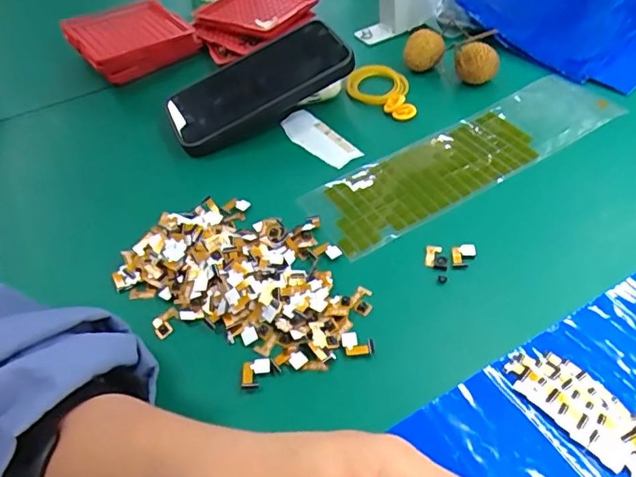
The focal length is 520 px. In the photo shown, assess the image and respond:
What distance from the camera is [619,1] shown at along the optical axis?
60.7cm

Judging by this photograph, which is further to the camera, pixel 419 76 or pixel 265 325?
pixel 419 76

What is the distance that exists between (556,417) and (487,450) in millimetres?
40

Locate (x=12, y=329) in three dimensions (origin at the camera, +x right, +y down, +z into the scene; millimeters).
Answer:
(-137, 41, 239)

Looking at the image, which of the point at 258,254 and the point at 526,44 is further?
the point at 526,44

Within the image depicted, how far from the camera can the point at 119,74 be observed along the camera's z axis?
19.64 inches

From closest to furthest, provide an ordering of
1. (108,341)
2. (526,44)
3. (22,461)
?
(22,461) → (108,341) → (526,44)

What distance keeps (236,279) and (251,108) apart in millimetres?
164

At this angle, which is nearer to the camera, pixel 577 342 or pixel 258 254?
pixel 577 342

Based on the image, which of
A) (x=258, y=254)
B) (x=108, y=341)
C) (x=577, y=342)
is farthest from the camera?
(x=258, y=254)

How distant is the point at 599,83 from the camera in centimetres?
45.4

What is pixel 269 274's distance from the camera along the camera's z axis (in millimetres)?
333

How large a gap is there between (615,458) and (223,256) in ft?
0.79

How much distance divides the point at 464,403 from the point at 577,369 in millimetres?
64

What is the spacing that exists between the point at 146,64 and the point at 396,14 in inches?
9.87

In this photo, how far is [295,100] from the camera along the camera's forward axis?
0.43 meters

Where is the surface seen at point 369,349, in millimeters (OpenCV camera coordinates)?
(29, 63, 296)

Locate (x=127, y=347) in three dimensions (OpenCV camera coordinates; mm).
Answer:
(-86, 49, 241)

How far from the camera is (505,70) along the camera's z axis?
0.47 m

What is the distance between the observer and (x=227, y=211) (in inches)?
14.97

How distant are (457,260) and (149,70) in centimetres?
36.7

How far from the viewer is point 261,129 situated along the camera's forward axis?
441 mm

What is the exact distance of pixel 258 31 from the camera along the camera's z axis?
0.52 m
